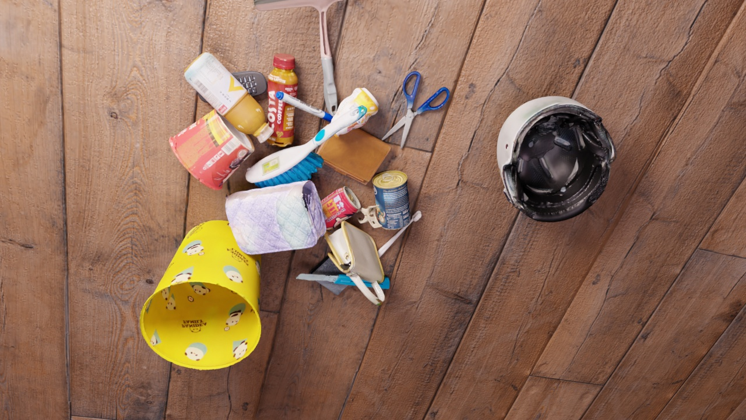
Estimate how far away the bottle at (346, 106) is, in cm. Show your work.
Edge pixels: (335, 135), (375, 98)
Real size across the view ~ 10.8 cm
Apparent size = sqrt((375 - 335)**2 + (135 - 98)**2) = 54 px
Focal length ~ 530 px
Distance from the camera = focal length * real size / apparent size = 530 * 10.8 / 54 = 106.0 cm
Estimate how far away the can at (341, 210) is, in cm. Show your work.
Edge pixels: (325, 223), (359, 201)
Real size across the view ~ 8.9 cm
Apparent size = sqrt((359 - 325)**2 + (223 - 201)**2) = 40 px
Distance from the camera = focal length * real size / apparent size = 530 * 8.9 / 40 = 117.9 cm
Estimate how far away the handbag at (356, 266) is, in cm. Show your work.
Edge pixels: (324, 236), (384, 298)
Real size across the view ~ 18.9 cm
Apparent size = sqrt((384 - 324)**2 + (298 - 236)**2) = 86 px
Distance from the camera = focal length * real size / apparent size = 530 * 18.9 / 86 = 116.5 cm
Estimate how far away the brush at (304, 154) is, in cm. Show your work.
Edge pixels: (246, 180), (366, 111)
Real size across the view ~ 27.5 cm
Apparent size = sqrt((366 - 246)**2 + (180 - 111)**2) = 138 px
Distance from the camera = focal length * real size / apparent size = 530 * 27.5 / 138 = 105.6 cm
